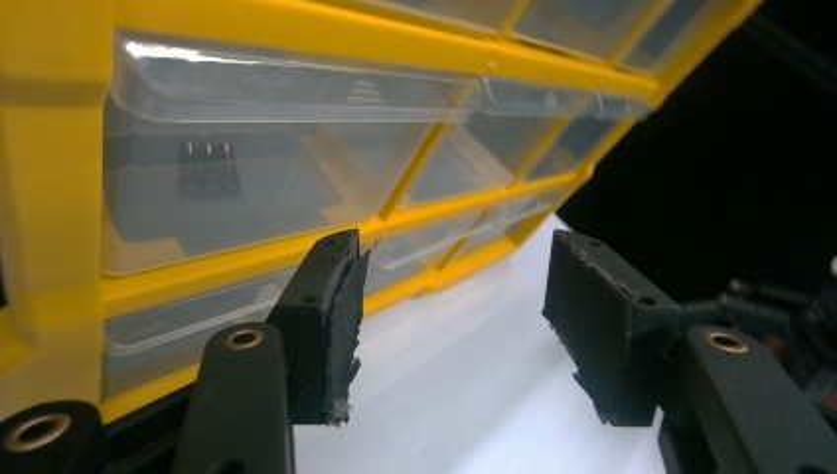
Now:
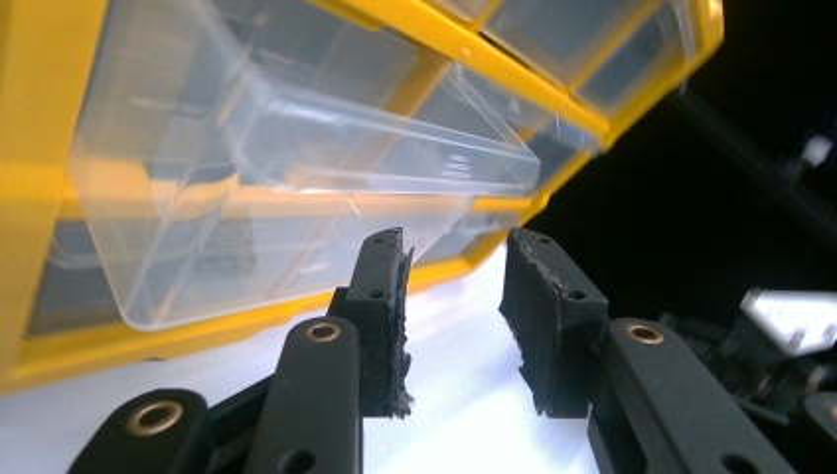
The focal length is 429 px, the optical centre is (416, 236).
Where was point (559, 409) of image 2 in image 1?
on the gripper
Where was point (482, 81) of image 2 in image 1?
[514, 86]
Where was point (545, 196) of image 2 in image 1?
[590, 166]
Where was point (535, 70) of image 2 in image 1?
[572, 54]
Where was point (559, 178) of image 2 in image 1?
[604, 147]
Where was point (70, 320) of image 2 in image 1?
[137, 382]
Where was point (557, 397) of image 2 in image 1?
on the gripper
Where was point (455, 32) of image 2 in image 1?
[478, 50]
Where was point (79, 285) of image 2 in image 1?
[139, 356]
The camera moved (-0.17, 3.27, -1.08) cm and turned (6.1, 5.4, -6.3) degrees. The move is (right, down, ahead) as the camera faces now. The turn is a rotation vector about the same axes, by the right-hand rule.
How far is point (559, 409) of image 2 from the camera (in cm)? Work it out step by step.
In image 1: it moves with the camera, so can't triangulate
Estimated depth ≈ 8.3 cm
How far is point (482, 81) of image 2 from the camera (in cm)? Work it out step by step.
In image 1: (514, 86)
Lens distortion: small
Corrected for the turn = (514, 86) rotated by (-6.1, -5.4, 6.3) degrees = (483, 147)
Disparity in y = 147 - 81 = 66 px
Pixels from centre = 147 - 236 = -89 px
Depth = (focal length * move down - pixels from centre * move ahead) / disparity = (429 * 3.27 - (-89) * (-1.08)) / 66 = (1402.83 - 96.12) / 66 = 1306.71 / 66 = 19.8 cm
